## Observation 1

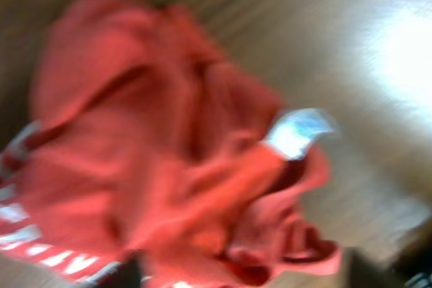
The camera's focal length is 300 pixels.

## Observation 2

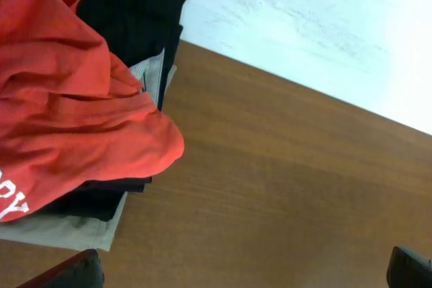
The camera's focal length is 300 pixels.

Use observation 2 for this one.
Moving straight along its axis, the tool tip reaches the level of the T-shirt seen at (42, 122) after 7.3 inches.
